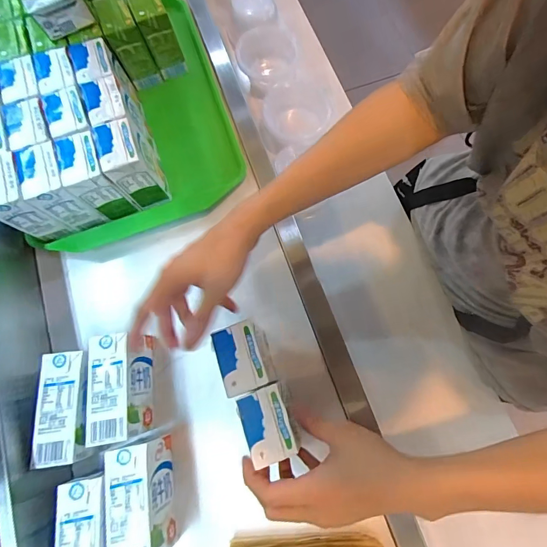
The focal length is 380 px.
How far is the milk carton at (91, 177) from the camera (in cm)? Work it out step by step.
Edges: (63, 137), (114, 220)
Physical size ≈ 11.9 cm
Size in the image = √((114 − 63)² + (220 − 137)²) = 97 px
Distance from the camera = focal length × physical size ÷ size in the image = 380 × 11.9 ÷ 97 = 46.6 cm
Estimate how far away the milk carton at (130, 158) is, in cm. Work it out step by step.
Edges: (117, 119), (143, 208)
Physical size ≈ 11.7 cm
Size in the image = √((143 − 117)² + (208 − 119)²) = 93 px
Distance from the camera = focal length × physical size ÷ size in the image = 380 × 11.7 ÷ 93 = 47.8 cm
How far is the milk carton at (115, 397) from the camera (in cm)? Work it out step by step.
Edges: (118, 333), (118, 443)
Physical size ≈ 12.3 cm
Size in the image = 443 − 333 = 110 px
Distance from the camera = focal length × physical size ÷ size in the image = 380 × 12.3 ÷ 110 = 42.5 cm
